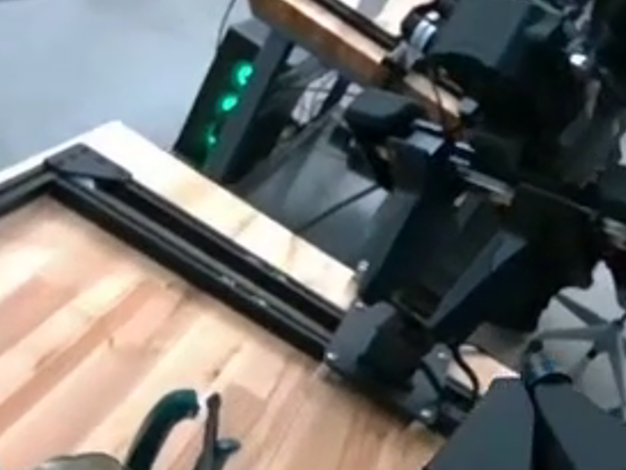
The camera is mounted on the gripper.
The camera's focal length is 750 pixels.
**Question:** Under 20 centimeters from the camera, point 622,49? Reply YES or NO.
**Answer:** NO

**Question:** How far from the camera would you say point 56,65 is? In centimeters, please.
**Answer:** About 283.5 centimeters from the camera.

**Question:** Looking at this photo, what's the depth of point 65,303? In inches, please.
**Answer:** Point 65,303 sits about 26.0 inches away.

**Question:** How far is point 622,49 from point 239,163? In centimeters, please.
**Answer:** Around 208.8 centimeters, point to point.

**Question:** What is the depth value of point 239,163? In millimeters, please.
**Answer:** 2386 millimeters from the camera.

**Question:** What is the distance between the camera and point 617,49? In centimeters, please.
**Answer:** It's roughly 33.4 centimeters from the lens.

